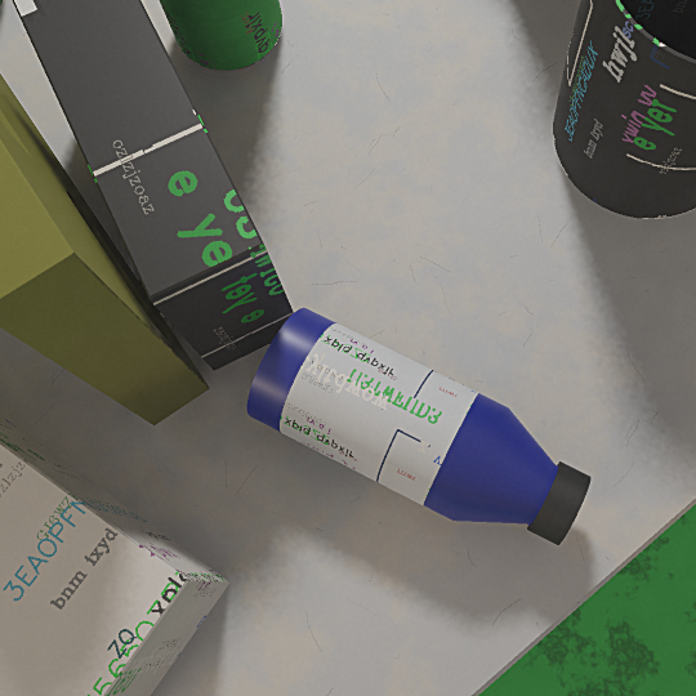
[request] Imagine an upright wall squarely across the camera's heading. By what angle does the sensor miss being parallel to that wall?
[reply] around 74 deg
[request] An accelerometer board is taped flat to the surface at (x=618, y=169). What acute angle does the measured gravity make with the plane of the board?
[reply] around 2 deg
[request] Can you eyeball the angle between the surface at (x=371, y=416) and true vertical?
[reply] around 75 deg
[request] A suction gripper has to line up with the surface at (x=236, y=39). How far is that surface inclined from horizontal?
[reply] around 90 deg
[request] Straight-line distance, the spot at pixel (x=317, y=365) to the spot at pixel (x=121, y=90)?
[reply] around 121 mm
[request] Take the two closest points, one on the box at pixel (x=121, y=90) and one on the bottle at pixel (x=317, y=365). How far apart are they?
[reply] around 5 mm
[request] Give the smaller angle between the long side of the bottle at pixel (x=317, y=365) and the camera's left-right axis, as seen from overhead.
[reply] around 28 deg
